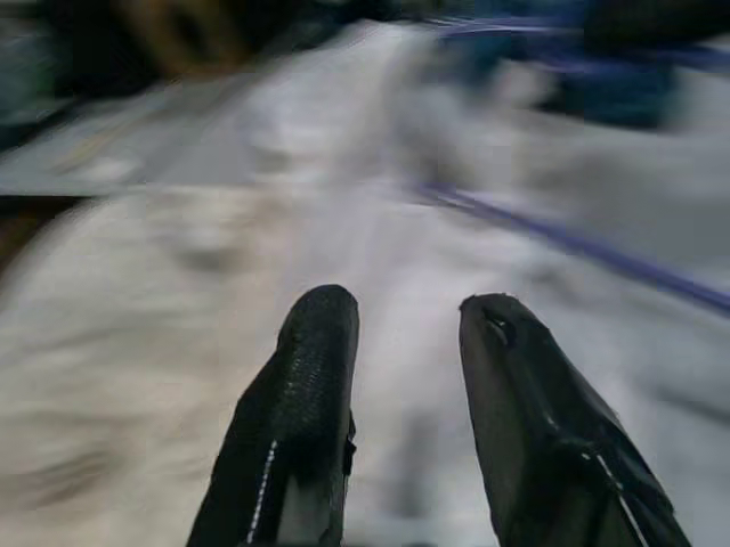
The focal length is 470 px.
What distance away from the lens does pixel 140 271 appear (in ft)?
0.96

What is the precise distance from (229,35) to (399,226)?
2.501ft

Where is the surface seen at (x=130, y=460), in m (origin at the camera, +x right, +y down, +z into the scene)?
(-0.115, 0.093, 0.226)

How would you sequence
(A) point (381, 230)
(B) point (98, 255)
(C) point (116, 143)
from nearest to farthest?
1. (A) point (381, 230)
2. (B) point (98, 255)
3. (C) point (116, 143)

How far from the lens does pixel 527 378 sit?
66 millimetres

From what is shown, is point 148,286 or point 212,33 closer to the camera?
point 148,286

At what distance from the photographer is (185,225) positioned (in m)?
0.32

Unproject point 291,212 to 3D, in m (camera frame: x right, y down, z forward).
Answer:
(-0.042, -0.037, 0.273)

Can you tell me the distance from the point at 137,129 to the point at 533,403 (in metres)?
0.90

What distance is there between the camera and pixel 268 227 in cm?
28.6

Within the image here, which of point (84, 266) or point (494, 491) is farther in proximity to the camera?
point (84, 266)

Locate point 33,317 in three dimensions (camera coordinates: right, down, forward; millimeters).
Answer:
(-203, 26, 281)

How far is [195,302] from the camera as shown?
28.0 cm

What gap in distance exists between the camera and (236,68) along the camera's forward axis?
83.9cm

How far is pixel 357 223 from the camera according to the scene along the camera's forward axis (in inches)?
9.31

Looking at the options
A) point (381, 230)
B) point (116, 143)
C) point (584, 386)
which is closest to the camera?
point (584, 386)

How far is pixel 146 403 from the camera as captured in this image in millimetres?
248

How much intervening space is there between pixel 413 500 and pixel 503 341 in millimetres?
103

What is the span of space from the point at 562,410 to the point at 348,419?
1.21 inches

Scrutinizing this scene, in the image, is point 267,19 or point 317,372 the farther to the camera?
point 267,19

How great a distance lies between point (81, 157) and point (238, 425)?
3.056 feet

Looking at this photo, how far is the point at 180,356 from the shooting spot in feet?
0.86

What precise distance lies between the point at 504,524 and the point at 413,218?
0.572ft
